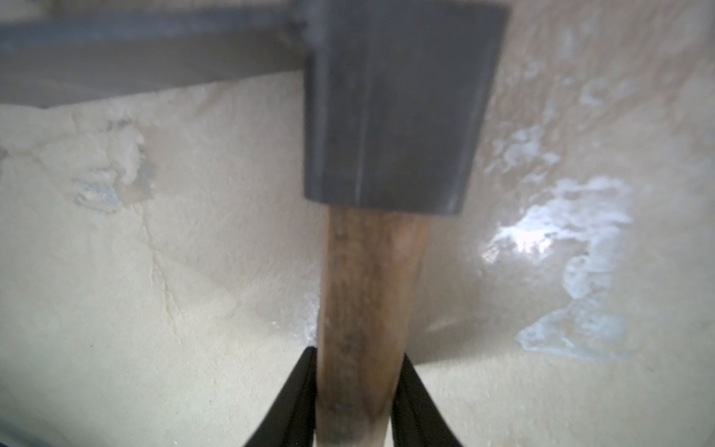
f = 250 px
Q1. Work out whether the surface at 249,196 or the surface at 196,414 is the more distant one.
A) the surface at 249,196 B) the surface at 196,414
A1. B

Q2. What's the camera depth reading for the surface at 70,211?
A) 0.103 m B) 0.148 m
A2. A

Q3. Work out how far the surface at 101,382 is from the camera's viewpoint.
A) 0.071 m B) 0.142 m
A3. B

